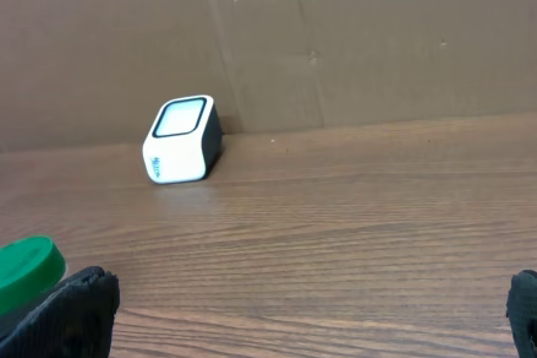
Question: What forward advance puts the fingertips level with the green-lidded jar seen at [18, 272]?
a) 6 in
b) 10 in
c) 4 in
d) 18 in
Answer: a

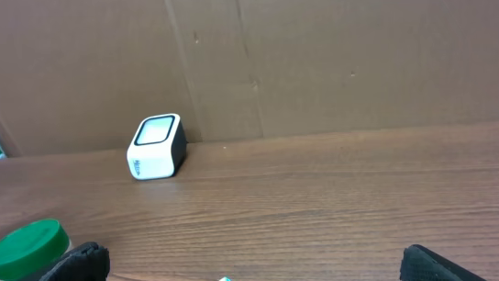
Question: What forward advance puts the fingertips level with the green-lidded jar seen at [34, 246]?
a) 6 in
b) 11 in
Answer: a

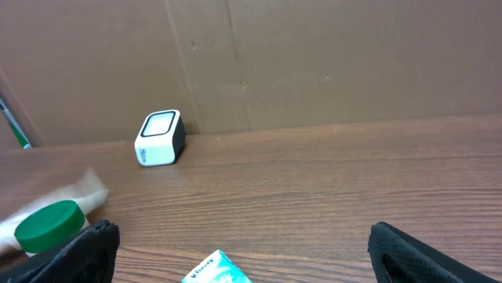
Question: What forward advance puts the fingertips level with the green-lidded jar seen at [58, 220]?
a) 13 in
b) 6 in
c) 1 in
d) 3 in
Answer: b

